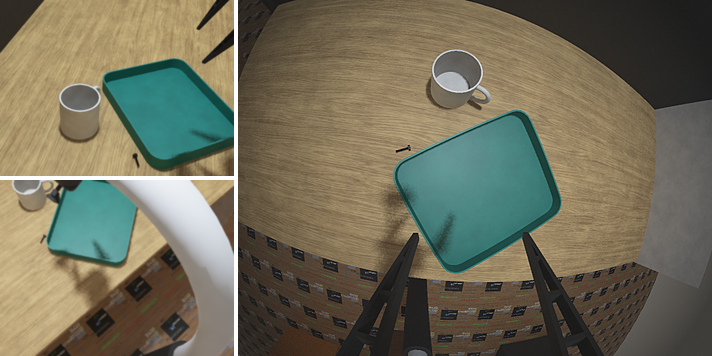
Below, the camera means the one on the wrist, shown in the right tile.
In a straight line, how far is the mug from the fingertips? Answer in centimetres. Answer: Straight-line range from the fingertips to the mug: 36.4 cm.
